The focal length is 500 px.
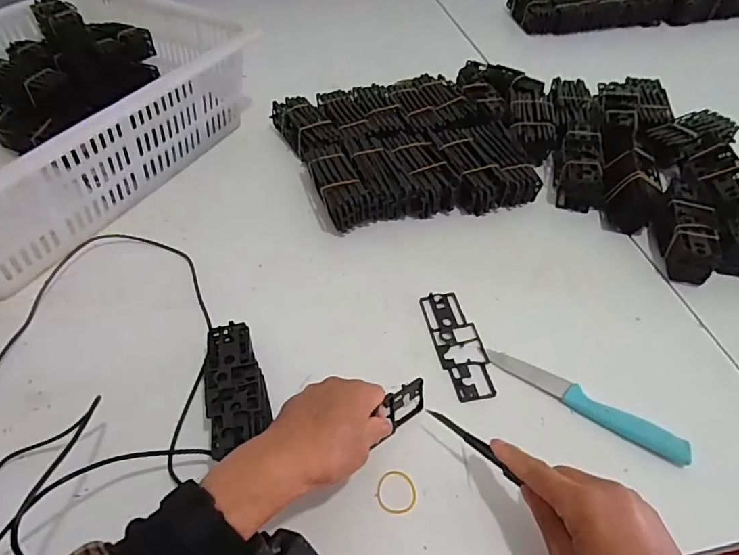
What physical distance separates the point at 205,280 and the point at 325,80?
52.1 cm

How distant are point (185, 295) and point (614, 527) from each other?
42.8 centimetres

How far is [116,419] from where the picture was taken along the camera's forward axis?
430mm

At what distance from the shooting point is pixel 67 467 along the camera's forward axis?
15.51 inches

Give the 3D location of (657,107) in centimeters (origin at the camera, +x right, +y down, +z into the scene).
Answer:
(40.3, -23.8, 70.7)

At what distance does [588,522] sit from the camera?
29.9cm

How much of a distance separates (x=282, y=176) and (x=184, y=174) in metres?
0.134

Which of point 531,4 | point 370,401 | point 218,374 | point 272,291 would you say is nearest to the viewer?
point 370,401

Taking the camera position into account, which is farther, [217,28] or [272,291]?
[217,28]

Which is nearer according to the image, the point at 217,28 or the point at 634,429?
the point at 634,429

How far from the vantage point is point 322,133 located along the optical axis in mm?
659

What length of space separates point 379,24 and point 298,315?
0.793 meters

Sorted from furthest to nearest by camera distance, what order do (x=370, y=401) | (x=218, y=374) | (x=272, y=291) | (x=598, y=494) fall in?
(x=272, y=291), (x=218, y=374), (x=370, y=401), (x=598, y=494)

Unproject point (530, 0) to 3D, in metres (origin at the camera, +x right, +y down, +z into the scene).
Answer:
(0.311, -0.536, 0.970)

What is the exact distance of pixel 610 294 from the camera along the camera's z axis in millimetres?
538

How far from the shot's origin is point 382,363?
47.2 centimetres

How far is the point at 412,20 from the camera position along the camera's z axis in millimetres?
1047

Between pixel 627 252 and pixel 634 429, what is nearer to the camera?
pixel 634 429

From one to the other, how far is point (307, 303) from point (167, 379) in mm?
153

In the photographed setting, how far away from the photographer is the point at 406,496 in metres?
0.390

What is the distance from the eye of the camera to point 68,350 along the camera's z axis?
0.476 m

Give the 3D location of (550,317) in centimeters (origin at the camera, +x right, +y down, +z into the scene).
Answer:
(18.4, 4.1, 51.3)

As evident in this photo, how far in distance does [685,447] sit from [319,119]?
0.552m
